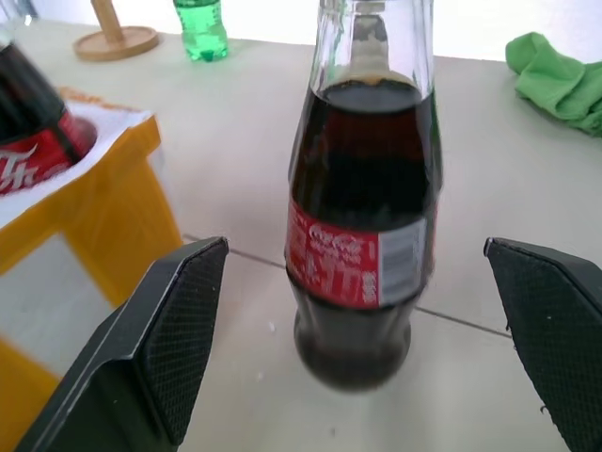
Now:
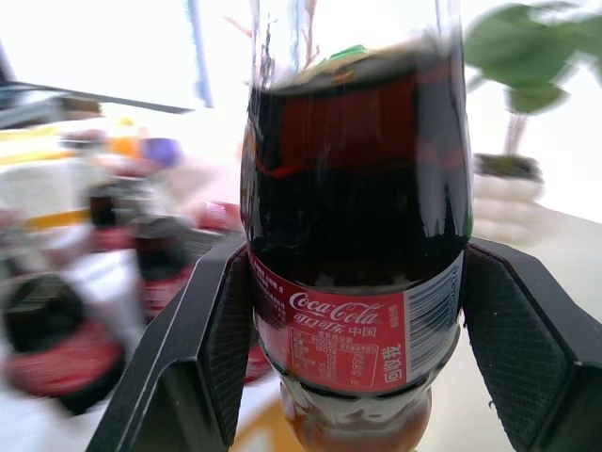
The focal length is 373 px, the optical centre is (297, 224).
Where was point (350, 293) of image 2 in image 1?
moved
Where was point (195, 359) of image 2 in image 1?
on the gripper
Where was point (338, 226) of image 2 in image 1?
moved
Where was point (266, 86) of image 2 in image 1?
moved
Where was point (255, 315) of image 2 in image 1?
on the gripper
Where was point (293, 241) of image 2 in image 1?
moved
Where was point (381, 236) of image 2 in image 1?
moved
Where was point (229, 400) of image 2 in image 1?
on the gripper
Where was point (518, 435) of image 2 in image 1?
on the gripper
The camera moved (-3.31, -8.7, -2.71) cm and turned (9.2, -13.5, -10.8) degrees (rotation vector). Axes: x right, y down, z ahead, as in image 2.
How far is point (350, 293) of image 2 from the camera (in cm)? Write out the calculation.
Match in image 1: it moved, so can't triangulate
Depth by eye ~ 6.5 cm
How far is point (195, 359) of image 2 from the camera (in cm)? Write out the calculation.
Match in image 1: it moves with the camera, so can't triangulate
Depth by eye ~ 5.7 cm
